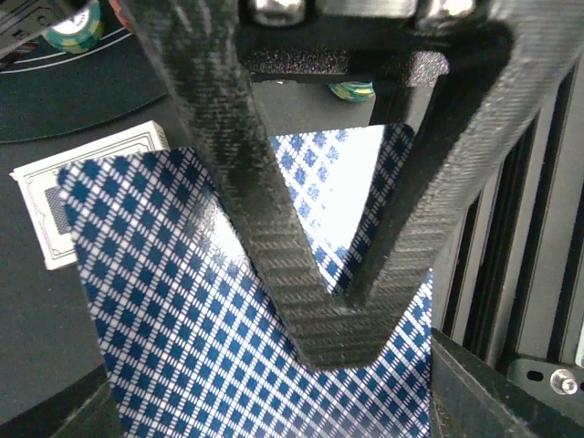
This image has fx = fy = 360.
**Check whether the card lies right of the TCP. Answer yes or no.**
no

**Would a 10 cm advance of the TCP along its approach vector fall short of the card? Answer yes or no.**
yes

